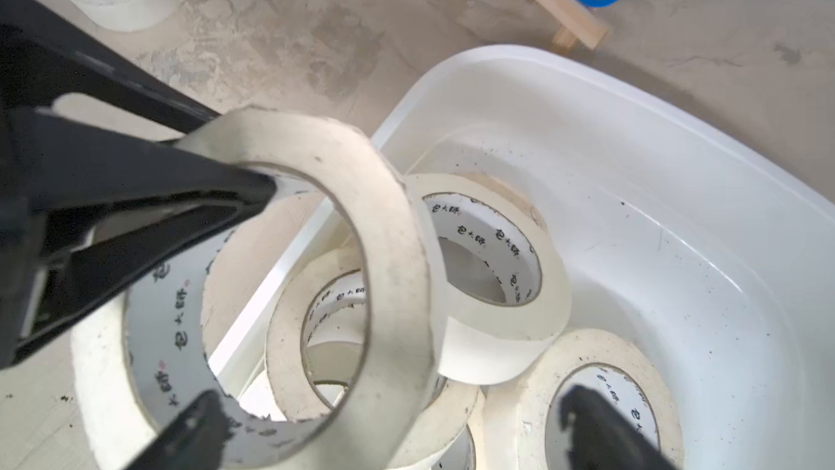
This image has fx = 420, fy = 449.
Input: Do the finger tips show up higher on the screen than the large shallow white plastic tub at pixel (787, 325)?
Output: No.
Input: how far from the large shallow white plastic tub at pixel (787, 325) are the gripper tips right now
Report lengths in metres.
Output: 0.339 m.
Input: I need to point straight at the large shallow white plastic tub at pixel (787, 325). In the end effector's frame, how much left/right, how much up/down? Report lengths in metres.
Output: Right: 0.269 m and down: 0.130 m.
